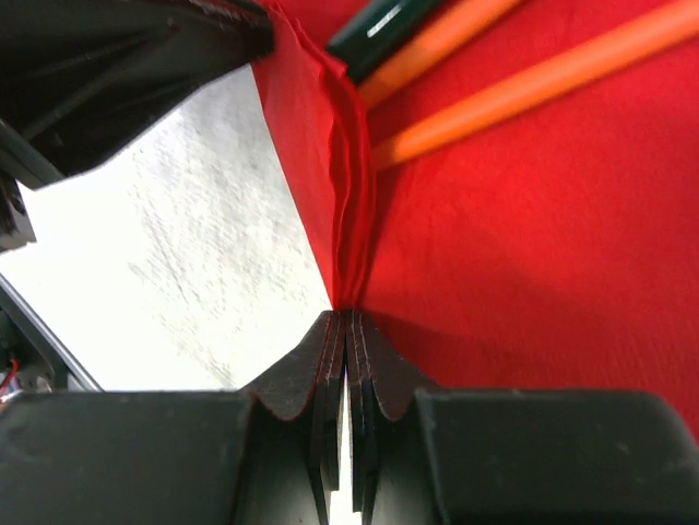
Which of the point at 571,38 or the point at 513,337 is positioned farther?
the point at 513,337

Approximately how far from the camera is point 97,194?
24.8cm

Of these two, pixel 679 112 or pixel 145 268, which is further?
pixel 145 268

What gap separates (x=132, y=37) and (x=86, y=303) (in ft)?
0.759

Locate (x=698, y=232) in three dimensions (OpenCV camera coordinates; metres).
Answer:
(0.075, -0.006, 0.091)

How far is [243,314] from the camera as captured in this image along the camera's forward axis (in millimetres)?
193

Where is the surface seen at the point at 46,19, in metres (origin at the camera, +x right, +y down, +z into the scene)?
(-0.072, -0.058, 0.102)

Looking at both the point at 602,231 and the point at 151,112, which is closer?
the point at 602,231

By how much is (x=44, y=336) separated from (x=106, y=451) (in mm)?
410

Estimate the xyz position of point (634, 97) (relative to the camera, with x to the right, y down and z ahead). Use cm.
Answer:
(6.3, -3.6, 9.3)

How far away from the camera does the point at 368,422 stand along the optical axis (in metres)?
0.077

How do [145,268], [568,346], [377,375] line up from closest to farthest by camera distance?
[377,375], [568,346], [145,268]

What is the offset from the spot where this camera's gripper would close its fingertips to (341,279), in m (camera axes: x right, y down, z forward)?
(0.001, -0.013, -0.004)

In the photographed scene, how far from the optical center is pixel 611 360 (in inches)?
4.22

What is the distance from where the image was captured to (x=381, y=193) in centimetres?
13.7

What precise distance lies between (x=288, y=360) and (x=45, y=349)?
35.5cm

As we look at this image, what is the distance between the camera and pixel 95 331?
0.295m

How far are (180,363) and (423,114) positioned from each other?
18.7cm

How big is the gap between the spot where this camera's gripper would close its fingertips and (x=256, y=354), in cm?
6.3

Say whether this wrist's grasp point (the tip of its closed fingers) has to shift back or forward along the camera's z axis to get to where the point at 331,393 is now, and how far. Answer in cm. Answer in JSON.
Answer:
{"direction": "back", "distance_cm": 5.9}

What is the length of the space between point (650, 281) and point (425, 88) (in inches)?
2.98

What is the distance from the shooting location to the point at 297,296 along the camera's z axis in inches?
6.69

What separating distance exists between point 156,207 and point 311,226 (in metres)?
0.104

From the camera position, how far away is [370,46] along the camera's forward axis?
121 millimetres

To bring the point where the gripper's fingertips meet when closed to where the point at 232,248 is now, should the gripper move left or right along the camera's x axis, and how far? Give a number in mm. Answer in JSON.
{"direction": "left", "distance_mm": 47}

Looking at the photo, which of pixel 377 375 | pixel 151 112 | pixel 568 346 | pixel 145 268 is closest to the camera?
pixel 377 375

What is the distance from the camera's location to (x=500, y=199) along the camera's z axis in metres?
0.115
